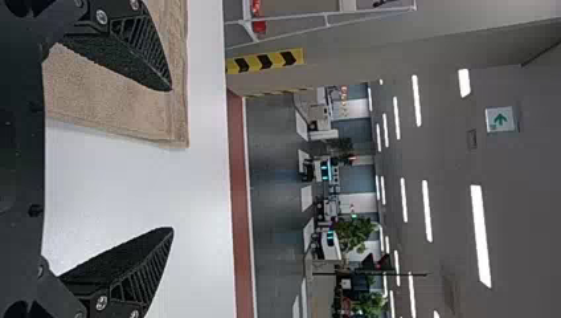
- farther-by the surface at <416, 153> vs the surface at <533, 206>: 403 centimeters
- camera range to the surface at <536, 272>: 262 centimeters
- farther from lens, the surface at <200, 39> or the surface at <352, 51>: The surface at <352, 51>
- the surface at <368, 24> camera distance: 210 centimeters
